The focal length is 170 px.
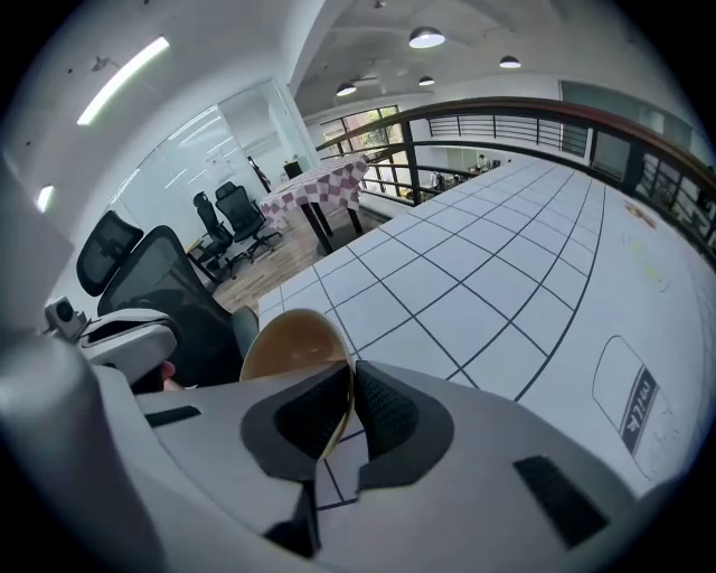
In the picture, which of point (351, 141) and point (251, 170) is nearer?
point (251, 170)

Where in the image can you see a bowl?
(293, 341)

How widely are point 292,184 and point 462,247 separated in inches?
55.60

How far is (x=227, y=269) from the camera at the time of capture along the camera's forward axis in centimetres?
255.1

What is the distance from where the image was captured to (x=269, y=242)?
2635 millimetres

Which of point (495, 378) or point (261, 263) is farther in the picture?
point (261, 263)

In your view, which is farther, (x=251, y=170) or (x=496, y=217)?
(x=251, y=170)

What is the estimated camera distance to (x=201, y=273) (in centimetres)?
238.1

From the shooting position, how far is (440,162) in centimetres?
553.1

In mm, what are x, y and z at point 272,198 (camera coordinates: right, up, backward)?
(-613, 599, -1088)

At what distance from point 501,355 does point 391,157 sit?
731.7 centimetres

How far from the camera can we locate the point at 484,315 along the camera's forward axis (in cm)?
14.9

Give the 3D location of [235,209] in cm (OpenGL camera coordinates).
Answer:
(-183.1, 107.7, -213.0)

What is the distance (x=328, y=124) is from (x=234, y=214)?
15.154 ft

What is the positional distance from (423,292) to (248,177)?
3.058 m

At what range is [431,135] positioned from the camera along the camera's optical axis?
16.860 feet

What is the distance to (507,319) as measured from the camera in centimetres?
13.6

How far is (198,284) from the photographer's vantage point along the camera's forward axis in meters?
0.502
